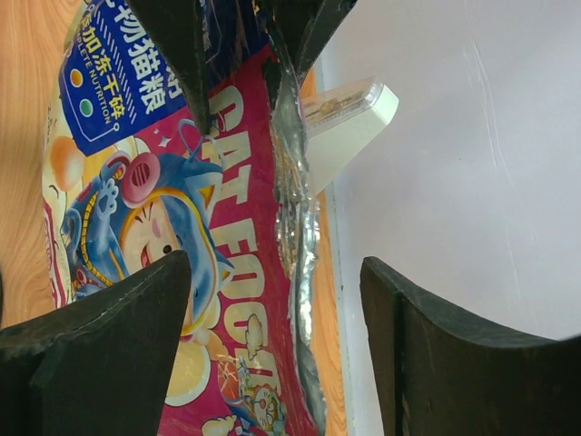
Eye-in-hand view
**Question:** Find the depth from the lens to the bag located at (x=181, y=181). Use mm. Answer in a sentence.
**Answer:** Looking through the camera, the bag located at (x=181, y=181) is about 200 mm away.

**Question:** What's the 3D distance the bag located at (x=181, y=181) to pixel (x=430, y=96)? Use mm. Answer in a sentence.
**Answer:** Measured point to point, the bag located at (x=181, y=181) and pixel (x=430, y=96) are 358 mm apart.

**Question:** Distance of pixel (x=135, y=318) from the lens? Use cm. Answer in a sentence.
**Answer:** The distance between the lens and pixel (x=135, y=318) is 9.9 cm.

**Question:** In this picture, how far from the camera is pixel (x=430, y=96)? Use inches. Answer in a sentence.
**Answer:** Relative to the camera, pixel (x=430, y=96) sits at a depth of 17.9 in.

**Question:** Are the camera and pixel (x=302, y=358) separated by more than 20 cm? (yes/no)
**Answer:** No.

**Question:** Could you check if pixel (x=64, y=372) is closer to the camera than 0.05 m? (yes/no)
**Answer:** No.

